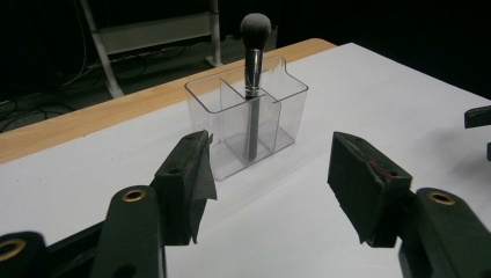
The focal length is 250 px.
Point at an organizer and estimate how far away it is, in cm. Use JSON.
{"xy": [224, 115], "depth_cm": 23.3}
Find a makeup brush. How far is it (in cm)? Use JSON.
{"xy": [256, 23], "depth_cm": 25.6}
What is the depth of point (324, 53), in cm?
55.3
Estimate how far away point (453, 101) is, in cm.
43.6
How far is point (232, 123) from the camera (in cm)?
24.6
